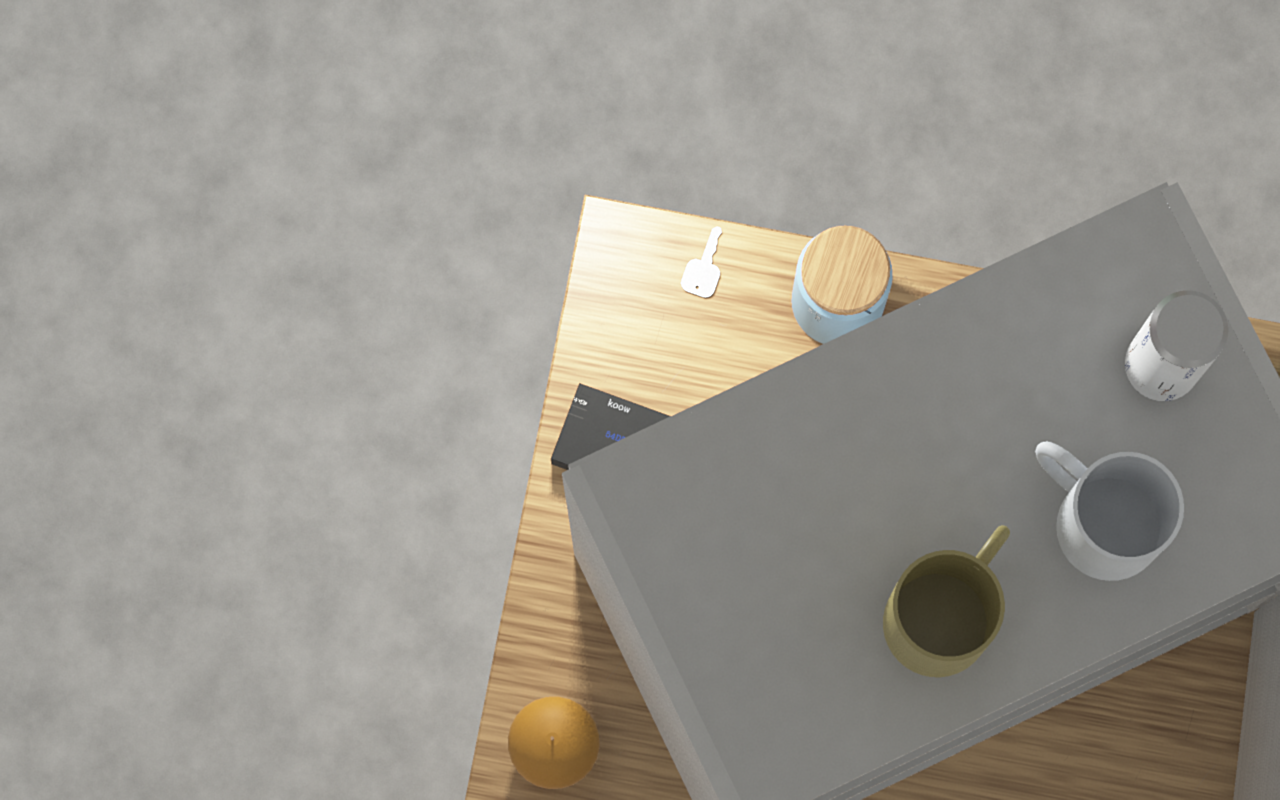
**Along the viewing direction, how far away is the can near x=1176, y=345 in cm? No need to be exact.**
239

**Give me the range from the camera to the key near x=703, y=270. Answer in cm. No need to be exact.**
295

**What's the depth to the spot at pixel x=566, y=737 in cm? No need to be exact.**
282

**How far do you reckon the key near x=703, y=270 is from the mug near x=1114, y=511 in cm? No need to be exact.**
57

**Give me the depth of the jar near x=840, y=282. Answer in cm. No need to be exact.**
282

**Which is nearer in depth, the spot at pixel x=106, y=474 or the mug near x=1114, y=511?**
mug near x=1114, y=511

